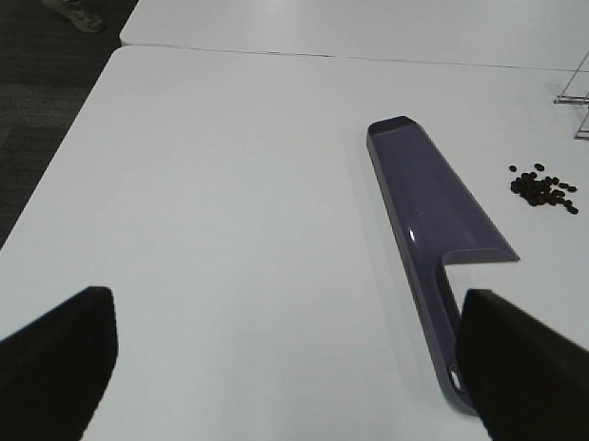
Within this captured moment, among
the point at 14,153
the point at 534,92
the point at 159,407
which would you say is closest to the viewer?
the point at 159,407

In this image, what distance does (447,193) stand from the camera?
19.02 inches

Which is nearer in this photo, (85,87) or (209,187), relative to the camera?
(209,187)

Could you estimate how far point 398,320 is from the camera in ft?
1.31

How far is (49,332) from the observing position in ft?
0.30

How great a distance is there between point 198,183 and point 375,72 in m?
0.29

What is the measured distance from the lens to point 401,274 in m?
0.43

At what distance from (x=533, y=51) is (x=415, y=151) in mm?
307

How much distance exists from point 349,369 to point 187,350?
0.13 m

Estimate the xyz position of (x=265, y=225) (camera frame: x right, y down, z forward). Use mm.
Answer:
(-29, 5, 454)

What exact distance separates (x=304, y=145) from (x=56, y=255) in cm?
27.3

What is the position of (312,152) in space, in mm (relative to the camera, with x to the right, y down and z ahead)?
(20, -76, 521)

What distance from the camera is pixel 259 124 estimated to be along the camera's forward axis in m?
0.55

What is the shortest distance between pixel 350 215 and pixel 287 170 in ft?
0.28

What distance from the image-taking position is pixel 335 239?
1.469 feet

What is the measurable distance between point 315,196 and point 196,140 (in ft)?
0.51

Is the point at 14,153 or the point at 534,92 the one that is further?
the point at 14,153

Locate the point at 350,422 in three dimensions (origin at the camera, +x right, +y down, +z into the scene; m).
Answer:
(0.040, 0.145, 0.347)

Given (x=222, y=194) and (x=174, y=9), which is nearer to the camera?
(x=222, y=194)

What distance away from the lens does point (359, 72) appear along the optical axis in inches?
24.36

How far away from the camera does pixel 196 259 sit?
1.398 ft

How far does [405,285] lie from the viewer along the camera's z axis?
0.42 metres

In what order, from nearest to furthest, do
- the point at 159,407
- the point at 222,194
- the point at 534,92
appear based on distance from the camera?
1. the point at 159,407
2. the point at 222,194
3. the point at 534,92
